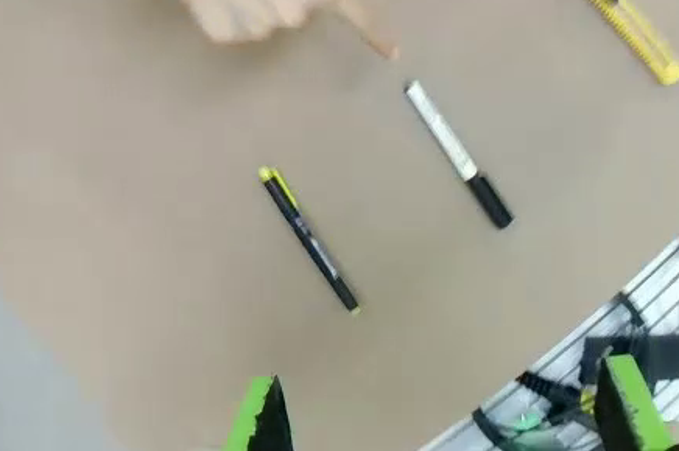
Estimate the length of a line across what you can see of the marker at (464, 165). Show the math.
Actual size: about 13.4 cm
Endpoints: (408, 86), (507, 225)
Size in the image = sqrt((507 - 408)^2 + (225 - 86)^2) = 171 px
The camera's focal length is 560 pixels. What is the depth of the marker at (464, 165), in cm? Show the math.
Depth = focal length * actual size / size in the image = 560 * 13.4 / 171 = 43.9 cm
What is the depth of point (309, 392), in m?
0.453
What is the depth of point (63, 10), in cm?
39.3
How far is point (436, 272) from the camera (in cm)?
45.1
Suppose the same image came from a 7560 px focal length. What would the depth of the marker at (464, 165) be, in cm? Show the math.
Depth = focal length * actual size / size in the image = 7560 * 13.4 / 171 = 592.4 cm
